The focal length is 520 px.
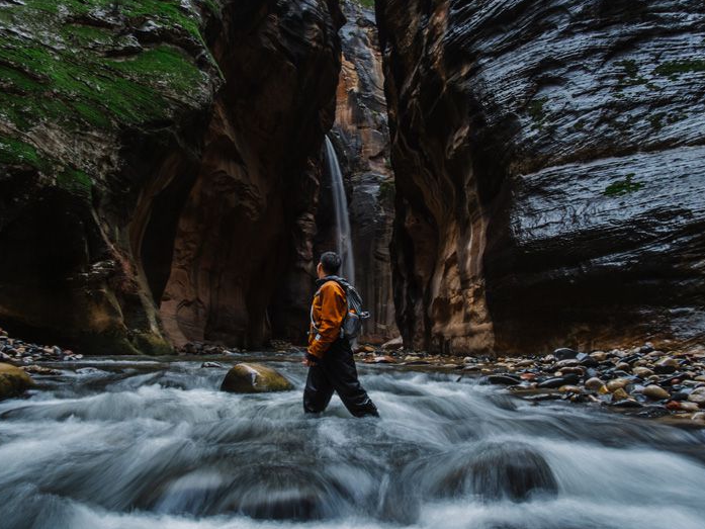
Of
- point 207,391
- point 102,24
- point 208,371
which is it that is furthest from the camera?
point 102,24

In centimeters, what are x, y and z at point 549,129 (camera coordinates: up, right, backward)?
(261, 384, -1017)

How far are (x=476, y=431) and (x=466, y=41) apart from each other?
11227mm

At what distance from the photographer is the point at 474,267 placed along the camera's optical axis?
40.3ft

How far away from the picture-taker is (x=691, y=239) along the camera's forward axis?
25.4ft

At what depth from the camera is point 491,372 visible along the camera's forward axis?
25.0ft

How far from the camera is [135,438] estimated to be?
12.7 feet

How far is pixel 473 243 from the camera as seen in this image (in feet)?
41.3

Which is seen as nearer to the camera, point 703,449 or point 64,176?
point 703,449

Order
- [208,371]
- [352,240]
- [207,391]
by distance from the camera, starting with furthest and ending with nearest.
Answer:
[352,240] > [208,371] > [207,391]

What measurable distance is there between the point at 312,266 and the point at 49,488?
25850mm

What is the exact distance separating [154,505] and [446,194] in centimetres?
1373

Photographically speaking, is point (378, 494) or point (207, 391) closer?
point (378, 494)

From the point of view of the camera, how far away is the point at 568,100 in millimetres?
10248

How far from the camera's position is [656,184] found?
8.45 metres

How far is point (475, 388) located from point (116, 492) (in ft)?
14.9

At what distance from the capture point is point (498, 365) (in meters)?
8.71

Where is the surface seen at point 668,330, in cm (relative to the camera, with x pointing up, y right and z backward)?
(-95, 455, -751)

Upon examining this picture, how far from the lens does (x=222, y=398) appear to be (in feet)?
17.9

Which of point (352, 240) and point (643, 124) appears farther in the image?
point (352, 240)

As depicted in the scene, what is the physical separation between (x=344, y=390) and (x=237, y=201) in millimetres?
15597

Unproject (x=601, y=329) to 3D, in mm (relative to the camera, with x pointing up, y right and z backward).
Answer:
(-1048, 4013, -8400)

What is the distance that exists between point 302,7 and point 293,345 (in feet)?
51.1
